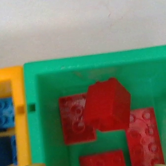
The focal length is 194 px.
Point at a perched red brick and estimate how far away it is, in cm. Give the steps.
Pixel: (107, 104)
Endpoints: (105, 131), (108, 79)
Apparent size = √((108 - 105)² + (131 - 79)²) = 52 px
Real size ≈ 4.7 cm
Distance = focal length × real size / apparent size = 194 × 4.7 / 52 = 17.5 cm
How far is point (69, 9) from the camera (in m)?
0.231
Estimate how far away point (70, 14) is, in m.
0.230
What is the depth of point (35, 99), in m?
0.141
